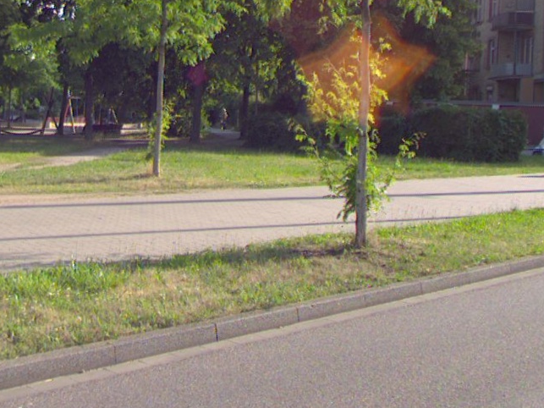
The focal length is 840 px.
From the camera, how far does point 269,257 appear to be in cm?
889

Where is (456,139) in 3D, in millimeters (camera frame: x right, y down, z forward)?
(6181, -2242, 31414)

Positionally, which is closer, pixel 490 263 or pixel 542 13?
pixel 490 263

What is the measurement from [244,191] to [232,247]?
238 inches

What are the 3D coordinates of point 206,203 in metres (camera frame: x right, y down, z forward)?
(-1.03, 0.00, 13.03)

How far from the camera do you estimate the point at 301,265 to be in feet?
28.6

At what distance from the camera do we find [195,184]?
16230mm

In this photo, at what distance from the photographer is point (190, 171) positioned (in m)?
19.2

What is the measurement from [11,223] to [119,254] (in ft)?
7.38

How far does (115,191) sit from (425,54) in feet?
85.1

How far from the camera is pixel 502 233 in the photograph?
40.2ft

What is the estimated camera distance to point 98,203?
12212 millimetres

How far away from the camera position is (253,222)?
37.7 ft

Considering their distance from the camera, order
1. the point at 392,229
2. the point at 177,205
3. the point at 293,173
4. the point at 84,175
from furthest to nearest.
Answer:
the point at 293,173 → the point at 84,175 → the point at 177,205 → the point at 392,229

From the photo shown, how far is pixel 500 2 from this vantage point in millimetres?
71311

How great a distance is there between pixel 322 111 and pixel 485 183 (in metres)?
11.0

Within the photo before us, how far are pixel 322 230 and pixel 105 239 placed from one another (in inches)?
118

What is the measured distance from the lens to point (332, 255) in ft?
30.9

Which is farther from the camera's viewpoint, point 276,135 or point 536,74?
point 536,74

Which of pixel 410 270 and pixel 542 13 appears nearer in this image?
pixel 410 270

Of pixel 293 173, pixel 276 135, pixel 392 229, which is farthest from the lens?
pixel 276 135

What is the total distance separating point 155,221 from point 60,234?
1817 mm

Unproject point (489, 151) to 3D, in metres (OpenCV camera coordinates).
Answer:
(7.28, -1.86, 31.76)
